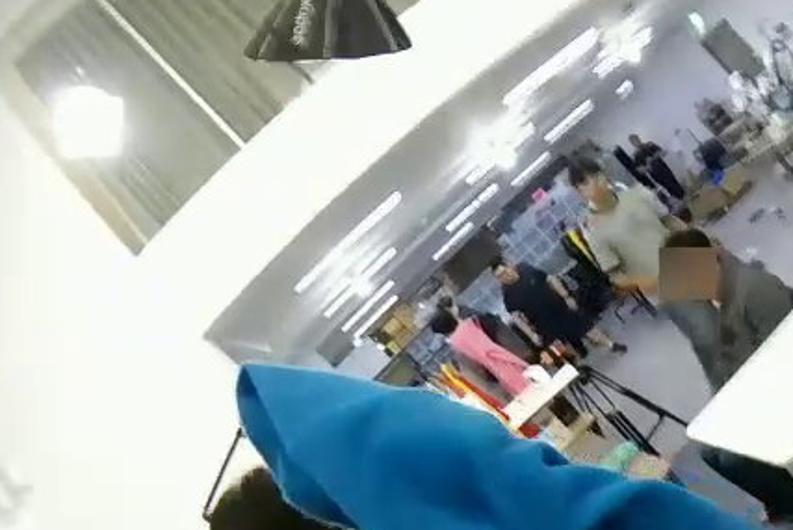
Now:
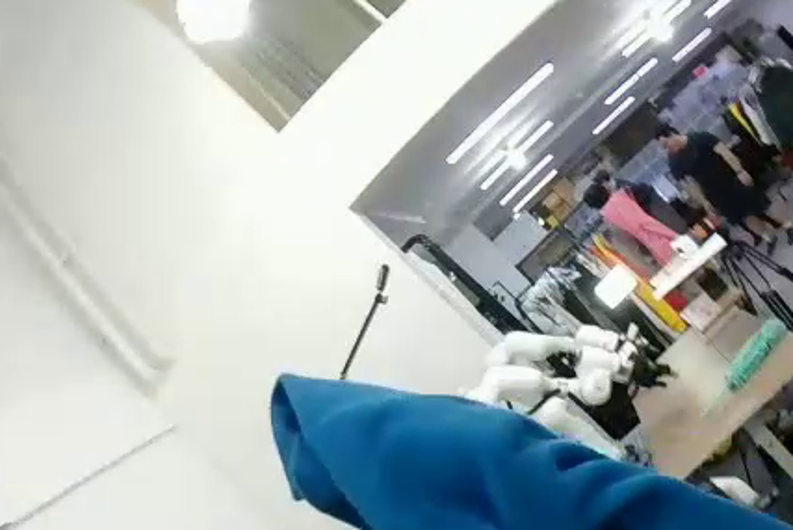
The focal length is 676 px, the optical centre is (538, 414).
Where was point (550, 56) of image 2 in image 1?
[399, 184]
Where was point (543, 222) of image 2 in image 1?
[383, 347]
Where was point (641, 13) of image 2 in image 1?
[485, 142]
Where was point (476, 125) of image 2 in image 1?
[326, 252]
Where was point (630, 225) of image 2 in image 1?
[477, 353]
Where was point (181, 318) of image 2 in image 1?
[36, 444]
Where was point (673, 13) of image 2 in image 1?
[516, 140]
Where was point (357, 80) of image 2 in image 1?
[214, 206]
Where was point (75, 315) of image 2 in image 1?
out of view
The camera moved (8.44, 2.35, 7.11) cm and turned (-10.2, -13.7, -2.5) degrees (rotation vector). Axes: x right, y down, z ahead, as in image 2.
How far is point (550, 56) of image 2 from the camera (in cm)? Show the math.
Match in image 1: (399, 184)
Lens distortion: too large to triangulate
Depth ≈ 425.0 cm
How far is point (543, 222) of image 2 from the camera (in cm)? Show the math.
Match in image 1: (383, 347)
Lens distortion: small
Without the rotation = (383, 347) rotated by (10.2, 13.7, 2.5) degrees = (551, 221)
Shift in x = 551 - 543 = 8 px, too small to triangulate
Depth ≈ 627.4 cm
